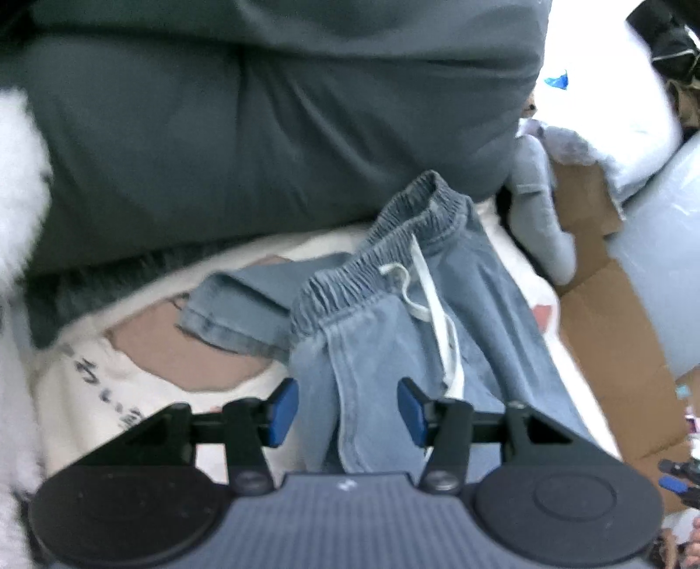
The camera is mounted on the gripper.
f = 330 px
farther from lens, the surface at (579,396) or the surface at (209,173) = surface at (579,396)
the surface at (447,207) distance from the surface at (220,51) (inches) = 12.1
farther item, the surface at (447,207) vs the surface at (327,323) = surface at (447,207)
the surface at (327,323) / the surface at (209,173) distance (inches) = 6.0
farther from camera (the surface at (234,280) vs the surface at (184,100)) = surface at (234,280)
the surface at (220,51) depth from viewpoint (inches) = 6.6
